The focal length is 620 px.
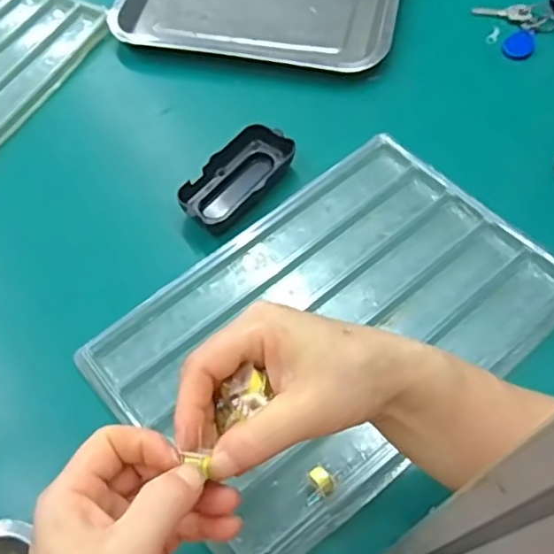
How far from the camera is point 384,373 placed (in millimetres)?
290

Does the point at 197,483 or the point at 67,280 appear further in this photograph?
the point at 67,280

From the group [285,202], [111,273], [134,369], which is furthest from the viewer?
[111,273]

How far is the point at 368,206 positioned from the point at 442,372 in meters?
0.243

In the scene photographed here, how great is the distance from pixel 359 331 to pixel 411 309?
7.47 inches

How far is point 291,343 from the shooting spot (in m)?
0.284

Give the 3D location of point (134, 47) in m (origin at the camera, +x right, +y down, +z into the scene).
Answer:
(-0.147, -0.237, 0.625)

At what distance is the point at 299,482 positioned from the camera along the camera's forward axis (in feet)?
1.338

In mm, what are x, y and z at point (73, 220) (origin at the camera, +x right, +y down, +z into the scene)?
(-219, -60, 641)

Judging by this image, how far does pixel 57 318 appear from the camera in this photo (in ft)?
2.071

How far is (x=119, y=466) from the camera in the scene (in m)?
0.277

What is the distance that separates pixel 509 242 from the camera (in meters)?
0.499

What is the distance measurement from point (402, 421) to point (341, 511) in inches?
4.42

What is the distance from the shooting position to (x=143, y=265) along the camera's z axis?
690 mm

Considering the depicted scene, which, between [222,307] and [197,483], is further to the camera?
[222,307]

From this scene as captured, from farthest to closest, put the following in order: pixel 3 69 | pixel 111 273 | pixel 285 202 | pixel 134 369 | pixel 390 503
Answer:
pixel 111 273 → pixel 3 69 → pixel 285 202 → pixel 134 369 → pixel 390 503

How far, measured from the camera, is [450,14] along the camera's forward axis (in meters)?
0.628

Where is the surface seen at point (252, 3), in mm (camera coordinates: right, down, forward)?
(-27, -292, 660)

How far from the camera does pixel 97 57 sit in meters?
0.619

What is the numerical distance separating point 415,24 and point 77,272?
0.425 m

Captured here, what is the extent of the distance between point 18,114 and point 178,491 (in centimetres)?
46.7

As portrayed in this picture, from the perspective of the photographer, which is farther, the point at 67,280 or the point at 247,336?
the point at 67,280

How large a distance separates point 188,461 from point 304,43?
0.485 meters
